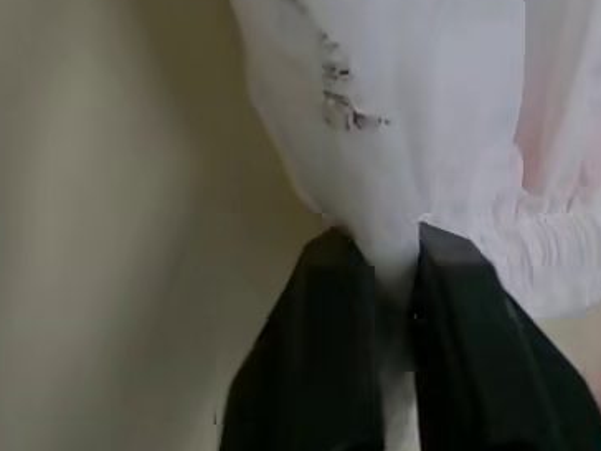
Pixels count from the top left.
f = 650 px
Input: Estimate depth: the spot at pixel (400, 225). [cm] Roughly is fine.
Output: Estimated at 8 centimetres.
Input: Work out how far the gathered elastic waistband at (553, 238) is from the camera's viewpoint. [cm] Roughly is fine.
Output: I'd say 14 centimetres.
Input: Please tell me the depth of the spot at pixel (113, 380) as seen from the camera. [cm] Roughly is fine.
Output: The spot at pixel (113, 380) sits about 8 centimetres away.
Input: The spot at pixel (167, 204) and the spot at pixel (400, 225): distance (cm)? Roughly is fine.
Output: It comes to 3 centimetres.
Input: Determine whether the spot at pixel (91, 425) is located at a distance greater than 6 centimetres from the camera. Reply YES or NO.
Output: YES
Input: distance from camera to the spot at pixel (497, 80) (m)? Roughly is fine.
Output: It's about 0.11 metres away.
